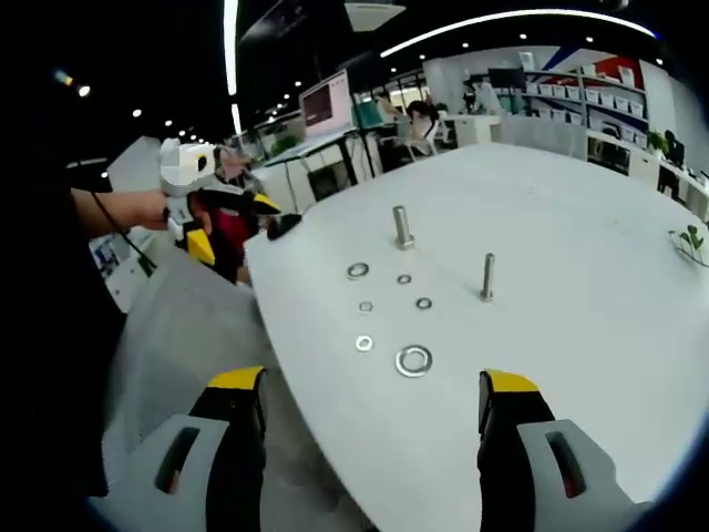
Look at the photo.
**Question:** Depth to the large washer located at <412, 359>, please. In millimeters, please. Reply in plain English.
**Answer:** Looking through the camera, the large washer located at <412, 359> is about 209 mm away.

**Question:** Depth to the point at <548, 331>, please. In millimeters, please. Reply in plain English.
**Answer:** Looking through the camera, the point at <548, 331> is about 176 mm away.

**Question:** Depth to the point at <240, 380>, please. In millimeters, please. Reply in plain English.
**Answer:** Looking through the camera, the point at <240, 380> is about 71 mm away.

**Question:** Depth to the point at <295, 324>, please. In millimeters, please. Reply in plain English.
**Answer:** Looking through the camera, the point at <295, 324> is about 292 mm away.

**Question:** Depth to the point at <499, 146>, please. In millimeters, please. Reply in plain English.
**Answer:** Looking through the camera, the point at <499, 146> is about 840 mm away.

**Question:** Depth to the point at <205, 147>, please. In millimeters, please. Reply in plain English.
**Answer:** Looking through the camera, the point at <205, 147> is about 236 mm away.

